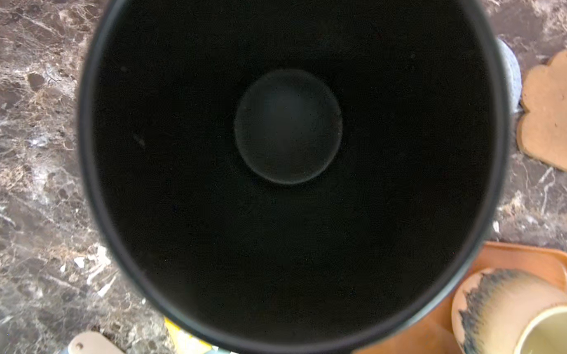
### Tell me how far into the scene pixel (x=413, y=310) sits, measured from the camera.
0.061 meters

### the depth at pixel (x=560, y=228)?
0.305 meters

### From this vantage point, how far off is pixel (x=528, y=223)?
0.303 meters

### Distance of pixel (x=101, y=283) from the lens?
0.289 meters

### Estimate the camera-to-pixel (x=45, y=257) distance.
0.287 meters

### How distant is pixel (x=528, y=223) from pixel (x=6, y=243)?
0.547 meters

